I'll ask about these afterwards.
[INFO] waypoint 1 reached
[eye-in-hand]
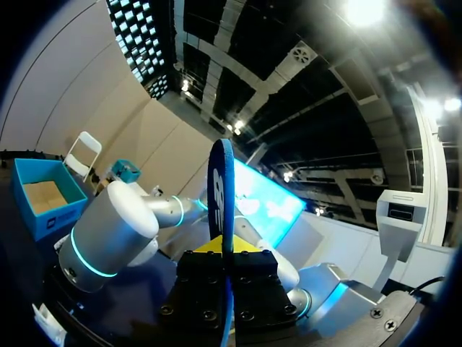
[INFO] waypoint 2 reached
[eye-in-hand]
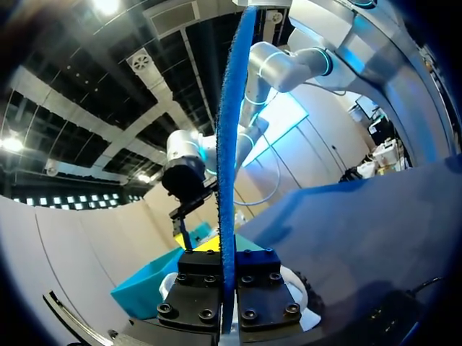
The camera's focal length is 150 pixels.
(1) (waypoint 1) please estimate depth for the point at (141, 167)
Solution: 2.02 m
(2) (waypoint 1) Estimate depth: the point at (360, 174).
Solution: 4.72 m
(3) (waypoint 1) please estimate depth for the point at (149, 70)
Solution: 5.36 m
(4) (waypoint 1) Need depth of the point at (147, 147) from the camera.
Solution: 2.07 m
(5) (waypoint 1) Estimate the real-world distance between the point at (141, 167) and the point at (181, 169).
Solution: 0.64 m
